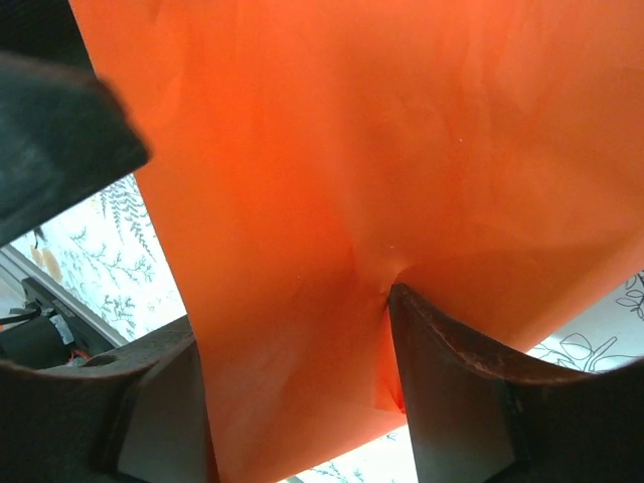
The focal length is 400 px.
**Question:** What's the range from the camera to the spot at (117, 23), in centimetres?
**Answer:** 11.4 centimetres

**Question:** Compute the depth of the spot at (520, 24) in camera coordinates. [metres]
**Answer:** 0.100 metres

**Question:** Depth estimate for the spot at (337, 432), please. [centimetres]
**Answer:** 14.3 centimetres

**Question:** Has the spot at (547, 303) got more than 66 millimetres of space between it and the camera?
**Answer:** yes

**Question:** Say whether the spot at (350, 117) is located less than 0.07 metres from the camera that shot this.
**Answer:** no

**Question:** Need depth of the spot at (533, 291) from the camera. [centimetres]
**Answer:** 12.1 centimetres

